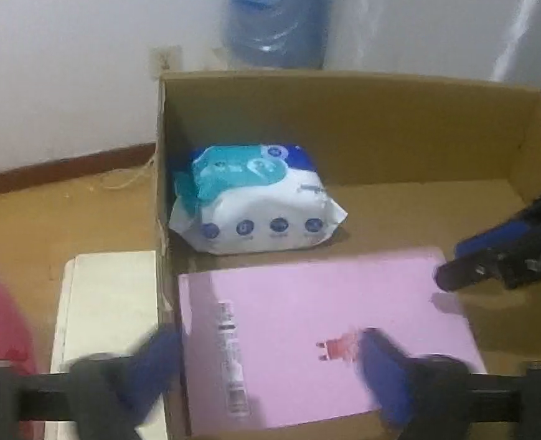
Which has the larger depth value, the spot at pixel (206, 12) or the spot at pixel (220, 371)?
Probably the spot at pixel (206, 12).
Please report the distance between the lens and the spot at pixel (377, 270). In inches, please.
The spot at pixel (377, 270) sits about 12.5 inches away.
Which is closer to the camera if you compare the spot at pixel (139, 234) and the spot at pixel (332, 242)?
Pretty sure it's the spot at pixel (332, 242).
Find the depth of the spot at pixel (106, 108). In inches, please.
Depth: 44.2 inches.
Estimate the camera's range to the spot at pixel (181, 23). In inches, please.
The camera is 40.1 inches from the spot at pixel (181, 23).
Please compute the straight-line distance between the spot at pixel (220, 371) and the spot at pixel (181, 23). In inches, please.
Roughly 37.8 inches.
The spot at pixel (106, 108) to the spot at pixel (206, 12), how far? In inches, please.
13.9 inches
